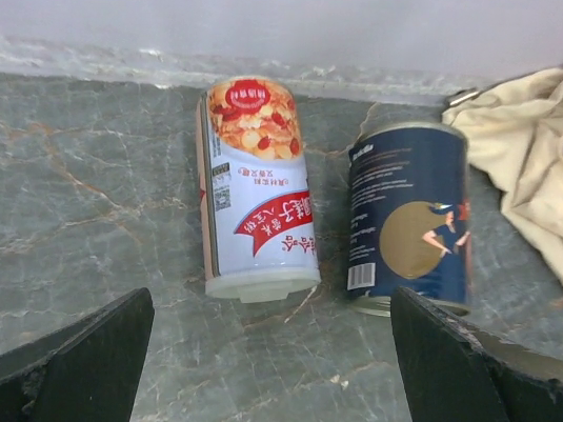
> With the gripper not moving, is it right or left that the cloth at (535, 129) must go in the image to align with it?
Left.
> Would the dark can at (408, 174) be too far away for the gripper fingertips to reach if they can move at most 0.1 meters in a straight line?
Yep.
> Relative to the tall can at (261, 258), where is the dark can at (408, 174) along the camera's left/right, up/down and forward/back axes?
0.083 meters to the right; 0.047 meters up; 0.025 meters forward.
